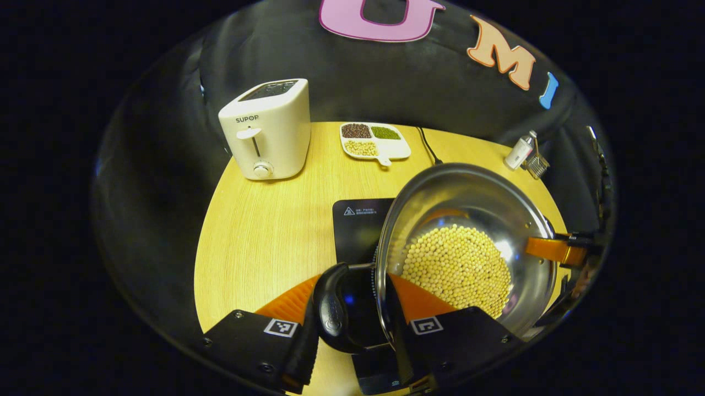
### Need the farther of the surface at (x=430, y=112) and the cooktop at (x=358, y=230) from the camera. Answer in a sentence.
Of the surface at (x=430, y=112) and the cooktop at (x=358, y=230), the one sitting further away is the surface at (x=430, y=112).

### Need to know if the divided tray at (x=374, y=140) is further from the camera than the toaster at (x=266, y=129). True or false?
true

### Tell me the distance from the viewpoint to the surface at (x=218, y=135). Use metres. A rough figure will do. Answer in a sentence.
The surface at (x=218, y=135) sits 0.39 metres from the camera.

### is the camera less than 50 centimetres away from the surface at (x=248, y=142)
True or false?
true

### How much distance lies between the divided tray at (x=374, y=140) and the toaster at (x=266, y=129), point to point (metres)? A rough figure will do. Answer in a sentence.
Measured in 3D, the distance from the divided tray at (x=374, y=140) to the toaster at (x=266, y=129) is 0.24 metres.

